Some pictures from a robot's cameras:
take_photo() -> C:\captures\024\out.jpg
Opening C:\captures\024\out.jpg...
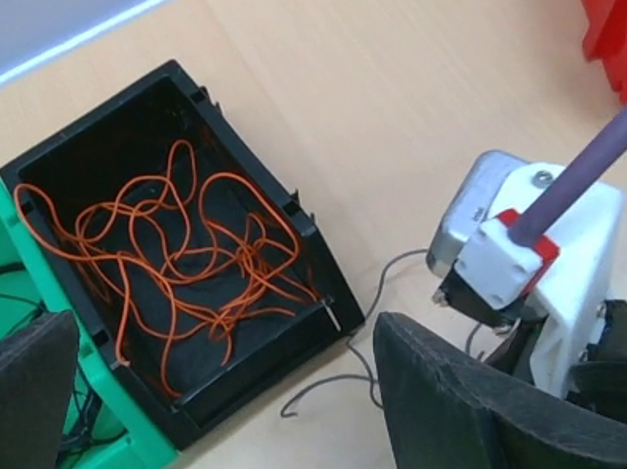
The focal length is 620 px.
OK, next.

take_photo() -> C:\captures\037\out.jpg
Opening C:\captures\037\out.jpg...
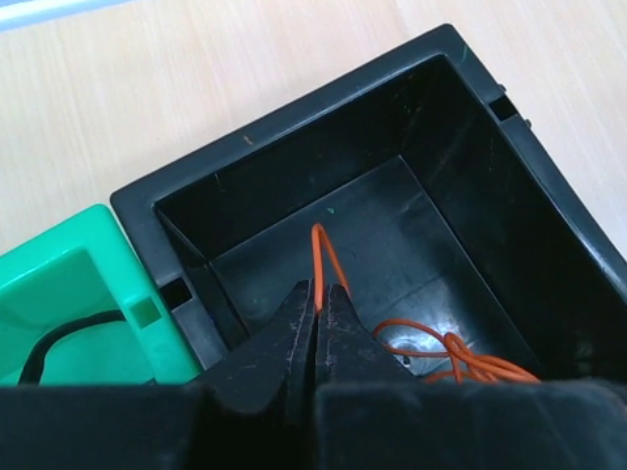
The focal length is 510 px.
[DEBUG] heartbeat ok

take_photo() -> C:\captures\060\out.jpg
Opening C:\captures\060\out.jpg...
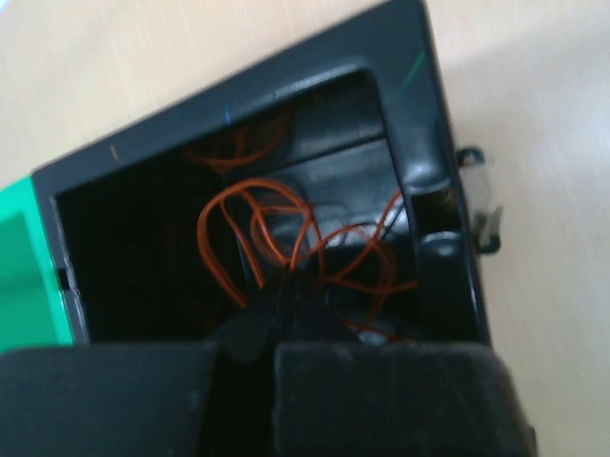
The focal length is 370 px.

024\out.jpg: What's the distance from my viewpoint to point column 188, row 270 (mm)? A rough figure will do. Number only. 375
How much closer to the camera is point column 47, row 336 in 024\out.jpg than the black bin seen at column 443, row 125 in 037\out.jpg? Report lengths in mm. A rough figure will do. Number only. 58
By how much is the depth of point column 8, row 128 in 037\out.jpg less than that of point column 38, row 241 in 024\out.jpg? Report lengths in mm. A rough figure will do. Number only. 75
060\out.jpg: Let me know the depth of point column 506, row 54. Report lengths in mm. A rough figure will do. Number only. 115
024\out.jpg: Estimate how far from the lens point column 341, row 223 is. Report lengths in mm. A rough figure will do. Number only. 388
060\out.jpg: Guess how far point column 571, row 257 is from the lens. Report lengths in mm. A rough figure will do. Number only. 115
